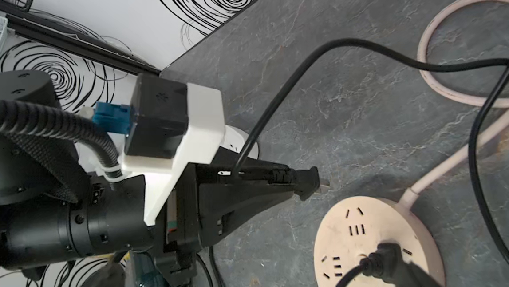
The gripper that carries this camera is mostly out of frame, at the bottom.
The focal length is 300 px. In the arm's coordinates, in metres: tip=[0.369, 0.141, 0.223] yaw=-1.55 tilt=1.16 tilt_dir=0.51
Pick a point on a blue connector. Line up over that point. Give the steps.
Blue connector: pixel (111, 118)
Where the gripper would land: (471, 277)
Gap right in the picture: about -0.069 m
Gap up in the picture: about 0.063 m
Picture right, in the arm's axes = (cos(yaw), sin(yaw)) = (cos(-1.55), sin(-1.55)) = (0.021, -1.000)
Picture up, in the arm's axes = (-sin(yaw), cos(yaw)) = (1.000, 0.021)
Move = gap right * picture right + gap up * picture up = -0.069 * (0.021, -1.000) + 0.063 * (1.000, 0.021) = (0.062, 0.070) m
Goal = tip + move = (0.369, 0.141) + (0.062, 0.070) = (0.431, 0.211) m
Distance to move = sqrt(0.062^2 + 0.070^2) = 0.094 m
Already lined up (within 0.02 m)? 0.094 >= 0.02, so no
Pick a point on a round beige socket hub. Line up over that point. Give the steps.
Round beige socket hub: pixel (363, 222)
Where the gripper would land: (471, 277)
Gap right in the picture: about -0.066 m
Gap up in the picture: about 0.040 m
Picture right, in the arm's axes = (cos(yaw), sin(yaw)) = (cos(-1.55), sin(-1.55)) = (0.021, -1.000)
Picture up, in the arm's axes = (-sin(yaw), cos(yaw)) = (1.000, 0.021)
Move = gap right * picture right + gap up * picture up = -0.066 * (0.021, -1.000) + 0.040 * (1.000, 0.021) = (0.039, 0.067) m
Goal = tip + move = (0.369, 0.141) + (0.039, 0.067) = (0.408, 0.208) m
Distance to move = sqrt(0.039^2 + 0.067^2) = 0.078 m
Already lined up (within 0.02 m)? 0.078 >= 0.02, so no
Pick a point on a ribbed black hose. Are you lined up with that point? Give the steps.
Ribbed black hose: pixel (31, 115)
Where the gripper would land: (471, 277)
Gap right in the picture: about -0.056 m
Gap up in the picture: about 0.051 m
Picture right, in the arm's axes = (cos(yaw), sin(yaw)) = (cos(-1.55), sin(-1.55)) = (0.021, -1.000)
Picture up, in the arm's axes = (-sin(yaw), cos(yaw)) = (1.000, 0.021)
Move = gap right * picture right + gap up * picture up = -0.056 * (0.021, -1.000) + 0.051 * (1.000, 0.021) = (0.050, 0.057) m
Goal = tip + move = (0.369, 0.141) + (0.050, 0.057) = (0.419, 0.198) m
Distance to move = sqrt(0.050^2 + 0.057^2) = 0.076 m
Lined up (within 0.02 m)? 0.076 >= 0.02, so no
